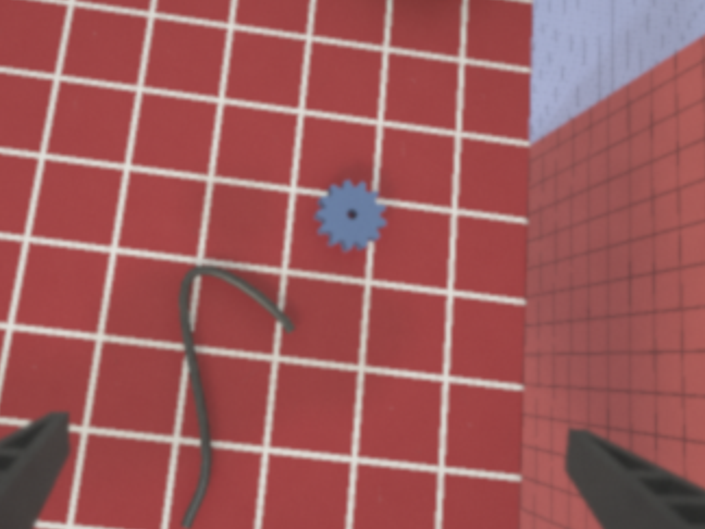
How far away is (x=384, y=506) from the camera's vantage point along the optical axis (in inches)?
14.98

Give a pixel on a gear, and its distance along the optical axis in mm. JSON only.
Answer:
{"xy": [342, 223], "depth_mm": 385}

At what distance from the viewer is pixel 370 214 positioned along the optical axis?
0.39 metres

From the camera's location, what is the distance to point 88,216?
36.3cm

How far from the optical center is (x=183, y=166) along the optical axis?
1.243 feet
